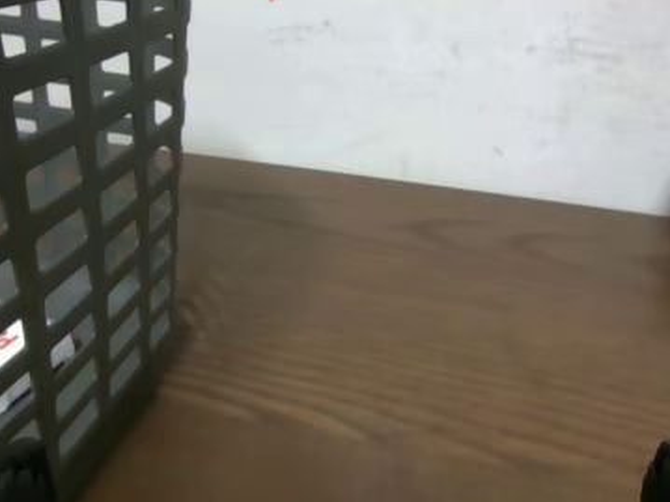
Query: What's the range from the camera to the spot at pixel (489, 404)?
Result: The spot at pixel (489, 404) sits about 34.7cm away.
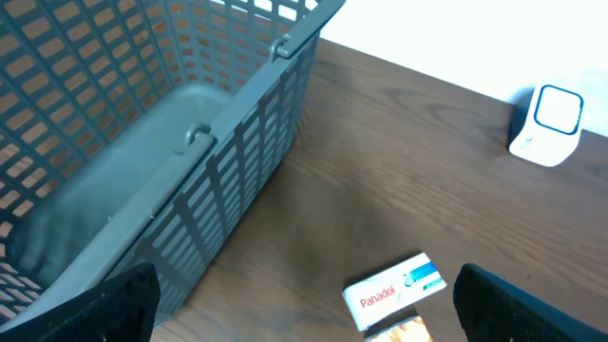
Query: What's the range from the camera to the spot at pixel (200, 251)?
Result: The spot at pixel (200, 251) sits about 30.7cm away.
